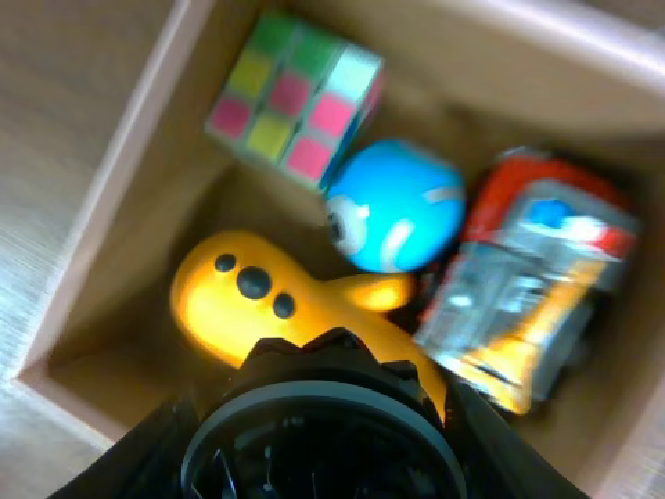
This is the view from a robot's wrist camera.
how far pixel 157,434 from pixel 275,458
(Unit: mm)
19
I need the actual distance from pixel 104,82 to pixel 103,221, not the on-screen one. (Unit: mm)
147
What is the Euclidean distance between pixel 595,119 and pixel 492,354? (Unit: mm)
99
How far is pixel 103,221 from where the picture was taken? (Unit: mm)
153
